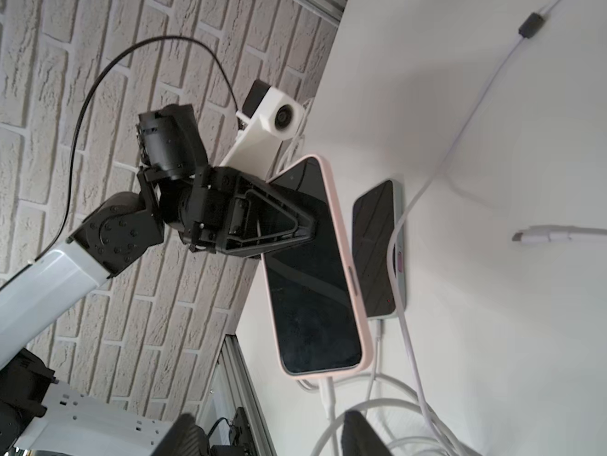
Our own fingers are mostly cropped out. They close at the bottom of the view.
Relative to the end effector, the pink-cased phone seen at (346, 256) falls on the right.
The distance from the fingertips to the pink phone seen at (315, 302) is 124 millimetres.
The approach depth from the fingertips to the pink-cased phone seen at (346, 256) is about 119 millimetres.
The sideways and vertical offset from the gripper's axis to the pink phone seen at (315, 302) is 29 millimetres to the right and 34 millimetres down.
